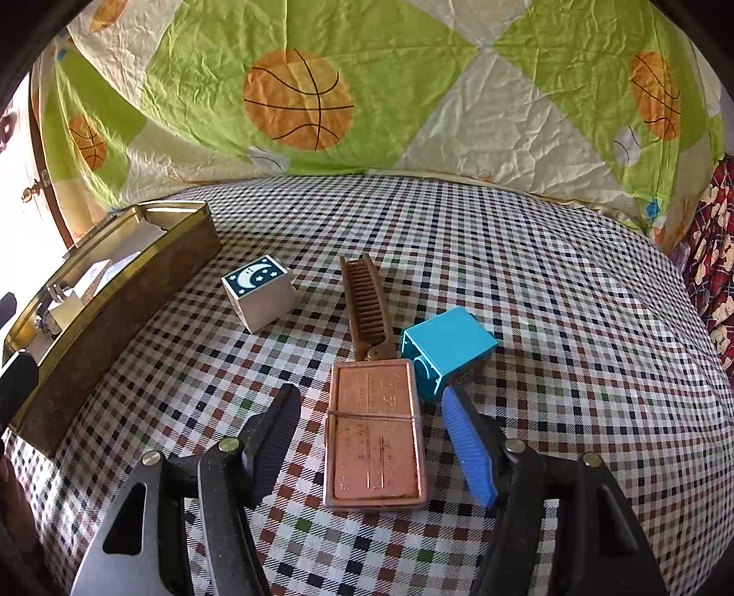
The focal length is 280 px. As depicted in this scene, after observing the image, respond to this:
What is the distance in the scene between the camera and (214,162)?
369 millimetres

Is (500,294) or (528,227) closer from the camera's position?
(500,294)

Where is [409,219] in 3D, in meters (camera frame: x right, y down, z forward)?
(0.040, -0.099, 0.278)

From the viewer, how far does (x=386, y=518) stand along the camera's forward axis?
0.326 feet

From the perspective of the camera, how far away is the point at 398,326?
0.179 m

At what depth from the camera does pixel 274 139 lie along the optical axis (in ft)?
1.050

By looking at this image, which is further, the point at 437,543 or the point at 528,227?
the point at 528,227

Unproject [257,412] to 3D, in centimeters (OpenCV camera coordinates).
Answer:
(-6.0, 5.2, 13.6)

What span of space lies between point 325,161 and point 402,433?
0.367 metres

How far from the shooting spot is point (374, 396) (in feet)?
0.414

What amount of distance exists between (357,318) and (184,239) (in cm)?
17.4

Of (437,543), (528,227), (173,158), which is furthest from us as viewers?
(173,158)

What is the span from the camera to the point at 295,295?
0.186m

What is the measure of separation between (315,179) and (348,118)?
0.110 m

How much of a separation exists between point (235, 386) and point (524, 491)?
0.493 ft

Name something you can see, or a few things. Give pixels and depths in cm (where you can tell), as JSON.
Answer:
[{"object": "moon-printed cube", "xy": [259, 291], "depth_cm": 16.2}, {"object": "brown comb", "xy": [367, 303], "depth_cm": 17.3}, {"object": "copper-coloured flat case", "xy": [374, 436], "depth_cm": 11.2}, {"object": "tin", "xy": [115, 284]}, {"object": "blue block", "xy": [447, 351], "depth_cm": 12.6}]

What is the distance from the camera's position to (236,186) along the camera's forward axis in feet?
1.240

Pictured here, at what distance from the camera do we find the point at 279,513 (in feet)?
0.326
